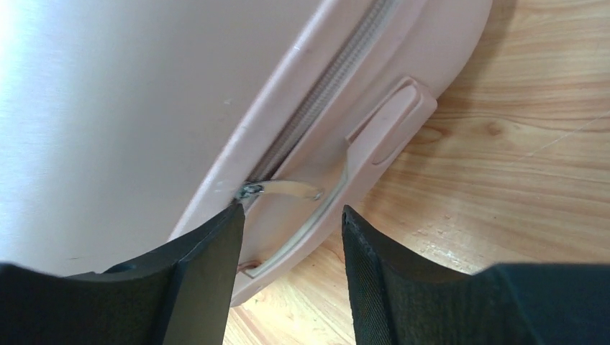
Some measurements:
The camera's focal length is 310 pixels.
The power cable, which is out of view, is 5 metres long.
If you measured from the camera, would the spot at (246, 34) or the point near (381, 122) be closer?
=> I'd say the spot at (246, 34).
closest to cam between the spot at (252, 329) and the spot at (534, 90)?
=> The spot at (534, 90) is nearer.
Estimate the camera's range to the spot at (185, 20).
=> I'd estimate 9.9 centimetres.
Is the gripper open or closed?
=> The gripper is open, with a gap between its fingers.
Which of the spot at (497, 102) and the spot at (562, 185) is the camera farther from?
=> The spot at (497, 102).
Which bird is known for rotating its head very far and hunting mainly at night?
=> The owl
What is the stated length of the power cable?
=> 5 metres
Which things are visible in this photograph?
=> A pale pinkish object, a brown surface, and two black gripper fingers
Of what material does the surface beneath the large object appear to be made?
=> It appears to be made of wood, with visible grain.
